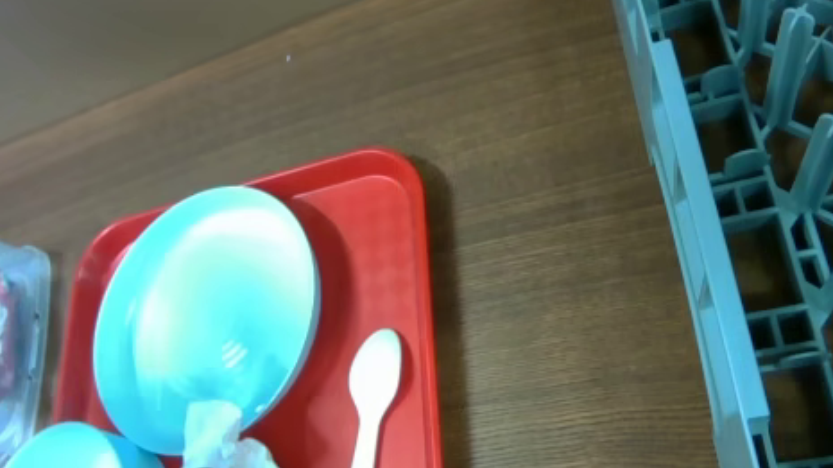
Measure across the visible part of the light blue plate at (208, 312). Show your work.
Actual size ≈ 18.6 cm
Opposite edges: (144, 447), (270, 195)
Size in the image = √((270 - 144)² + (447 - 195)²) = 282 px
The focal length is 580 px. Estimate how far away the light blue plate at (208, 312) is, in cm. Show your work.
Distance = focal length · actual size / size in the image = 580 · 18.6 / 282 = 38.3 cm
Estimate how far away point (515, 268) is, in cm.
34.8
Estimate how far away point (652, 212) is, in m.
0.331
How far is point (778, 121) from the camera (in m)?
0.302
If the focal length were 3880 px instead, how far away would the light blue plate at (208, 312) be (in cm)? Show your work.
Distance = focal length · actual size / size in the image = 3880 · 18.6 / 282 = 255.9 cm
